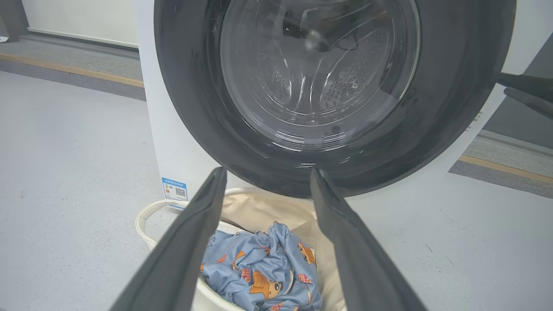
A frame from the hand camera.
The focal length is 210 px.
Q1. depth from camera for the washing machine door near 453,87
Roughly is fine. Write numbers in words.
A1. Twenty-nine centimetres.

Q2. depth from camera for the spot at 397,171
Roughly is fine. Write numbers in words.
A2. Thirty-nine centimetres.

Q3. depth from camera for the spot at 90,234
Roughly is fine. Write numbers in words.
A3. Fifty-five centimetres.

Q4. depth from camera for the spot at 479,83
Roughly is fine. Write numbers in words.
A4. Twenty-eight centimetres.

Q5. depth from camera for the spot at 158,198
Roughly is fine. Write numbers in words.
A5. Sixty-eight centimetres.

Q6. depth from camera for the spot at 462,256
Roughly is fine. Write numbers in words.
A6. Seventy-two centimetres.

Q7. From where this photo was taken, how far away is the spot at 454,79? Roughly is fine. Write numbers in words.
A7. Twenty-eight centimetres.

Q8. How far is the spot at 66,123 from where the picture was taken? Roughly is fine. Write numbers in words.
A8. Ninety-one centimetres.

